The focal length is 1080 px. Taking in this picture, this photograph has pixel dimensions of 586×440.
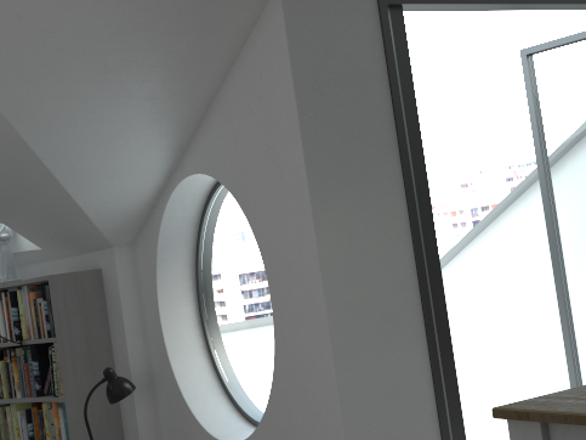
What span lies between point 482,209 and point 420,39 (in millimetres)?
3513

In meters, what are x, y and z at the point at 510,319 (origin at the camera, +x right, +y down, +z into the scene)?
(1.73, 0.79, 8.51)

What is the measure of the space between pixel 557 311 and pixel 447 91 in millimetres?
13173

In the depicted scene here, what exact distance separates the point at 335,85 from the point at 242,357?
17.2 m

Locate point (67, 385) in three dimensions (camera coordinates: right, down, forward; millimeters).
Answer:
(-1406, 1033, 6731)

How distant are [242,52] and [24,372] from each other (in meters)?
3.14

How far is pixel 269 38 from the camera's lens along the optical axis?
16.3ft

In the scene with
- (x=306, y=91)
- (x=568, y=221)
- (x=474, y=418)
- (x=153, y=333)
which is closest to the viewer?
(x=306, y=91)

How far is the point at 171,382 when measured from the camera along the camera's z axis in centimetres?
644

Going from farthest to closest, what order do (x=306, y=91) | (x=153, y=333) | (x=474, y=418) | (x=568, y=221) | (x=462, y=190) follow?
(x=568, y=221)
(x=462, y=190)
(x=474, y=418)
(x=153, y=333)
(x=306, y=91)

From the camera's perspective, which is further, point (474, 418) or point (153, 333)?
point (474, 418)

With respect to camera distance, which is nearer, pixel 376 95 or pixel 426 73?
pixel 376 95

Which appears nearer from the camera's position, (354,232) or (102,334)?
(354,232)

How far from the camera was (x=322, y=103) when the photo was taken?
4.89 m

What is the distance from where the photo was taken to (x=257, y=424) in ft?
19.9

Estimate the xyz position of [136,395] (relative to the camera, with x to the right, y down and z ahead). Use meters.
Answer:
(-0.97, 1.08, 6.66)

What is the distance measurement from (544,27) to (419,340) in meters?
16.3

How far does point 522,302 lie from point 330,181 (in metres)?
3.94

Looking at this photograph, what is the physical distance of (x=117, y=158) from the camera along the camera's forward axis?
226 inches

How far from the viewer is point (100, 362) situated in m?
6.86

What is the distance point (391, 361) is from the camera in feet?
16.1

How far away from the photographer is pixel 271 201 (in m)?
5.12

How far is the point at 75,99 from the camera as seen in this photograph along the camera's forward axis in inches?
202
